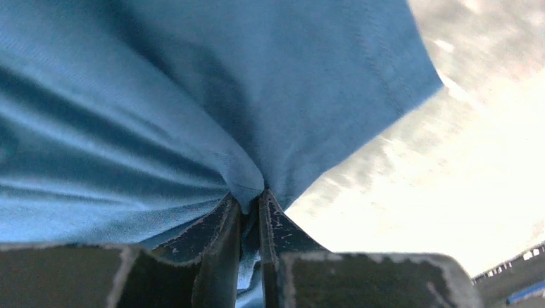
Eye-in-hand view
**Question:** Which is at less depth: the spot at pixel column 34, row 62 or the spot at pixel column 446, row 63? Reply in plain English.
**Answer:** The spot at pixel column 34, row 62 is nearer the lens.

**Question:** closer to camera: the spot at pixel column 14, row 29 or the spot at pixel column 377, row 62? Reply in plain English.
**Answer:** The closer one is the spot at pixel column 14, row 29.

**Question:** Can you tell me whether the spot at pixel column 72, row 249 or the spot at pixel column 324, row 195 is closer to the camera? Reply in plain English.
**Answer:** The spot at pixel column 72, row 249 is closer.

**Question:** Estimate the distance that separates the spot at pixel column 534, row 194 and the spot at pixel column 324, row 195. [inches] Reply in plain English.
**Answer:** It comes to 5.0 in.

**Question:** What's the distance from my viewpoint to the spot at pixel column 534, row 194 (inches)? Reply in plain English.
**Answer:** Estimated at 7.1 in.

